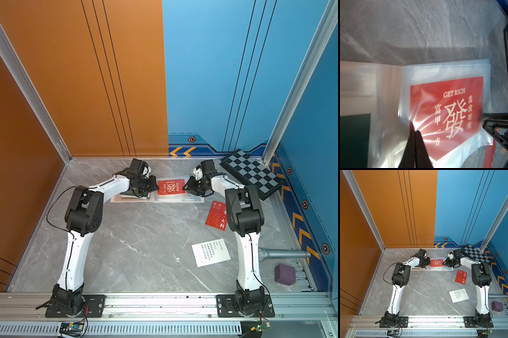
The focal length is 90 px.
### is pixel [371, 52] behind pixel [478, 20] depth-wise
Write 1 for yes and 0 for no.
0

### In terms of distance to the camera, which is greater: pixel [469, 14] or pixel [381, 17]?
From the camera's viewpoint, the farther of pixel [469, 14] and pixel [381, 17] is pixel [469, 14].

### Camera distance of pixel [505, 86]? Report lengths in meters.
Pixel [505, 86] appears at a camera distance of 0.367 metres.

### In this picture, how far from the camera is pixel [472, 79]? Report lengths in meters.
The range from the camera to pixel [472, 79] is 0.159 metres.

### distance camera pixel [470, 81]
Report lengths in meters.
Looking through the camera, pixel [470, 81] is about 0.154 metres away.

